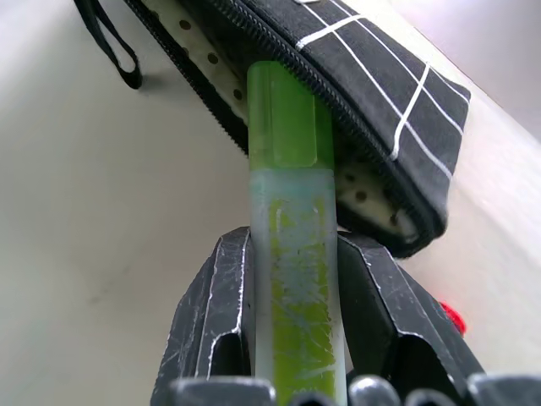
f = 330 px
| larger camera distance pixel (341, 74) or pixel (365, 297) | Pixel (341, 74) |
| distance camera to pixel (422, 95) | 12.8 centimetres |
| camera distance pixel (516, 235) minus pixel (335, 309) | 8.7 centimetres |
| depth to pixel (138, 253) | 14.2 centimetres |
